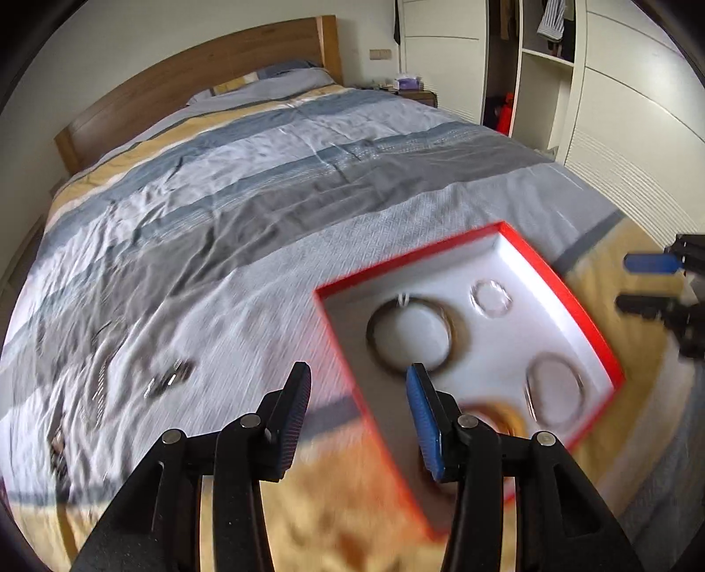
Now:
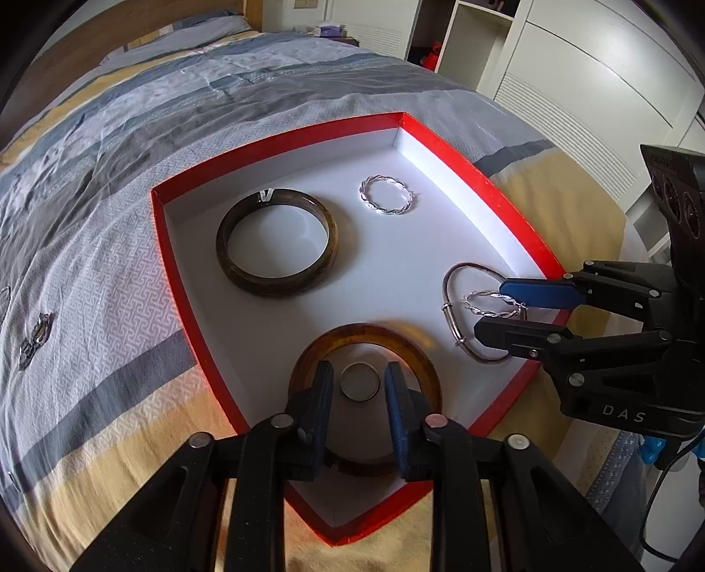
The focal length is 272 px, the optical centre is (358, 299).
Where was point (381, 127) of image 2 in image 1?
[485, 236]
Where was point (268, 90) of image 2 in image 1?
[377, 172]
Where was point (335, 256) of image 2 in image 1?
[453, 351]
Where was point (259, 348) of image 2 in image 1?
[399, 416]
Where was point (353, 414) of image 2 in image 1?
hidden
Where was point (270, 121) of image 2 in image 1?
[390, 215]
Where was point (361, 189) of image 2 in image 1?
[471, 293]
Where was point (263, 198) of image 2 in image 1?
[402, 304]
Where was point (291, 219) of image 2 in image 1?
[420, 320]
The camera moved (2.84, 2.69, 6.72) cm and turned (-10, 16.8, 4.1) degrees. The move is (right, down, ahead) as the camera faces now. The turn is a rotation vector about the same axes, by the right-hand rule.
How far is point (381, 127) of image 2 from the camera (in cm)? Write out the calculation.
In image 1: (485, 236)
Lens distortion: too large to triangulate
Depth ≈ 19.2 cm
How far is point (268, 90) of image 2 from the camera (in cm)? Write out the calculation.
In image 1: (377, 172)
Lens distortion: too large to triangulate
Depth ≈ 27.8 cm
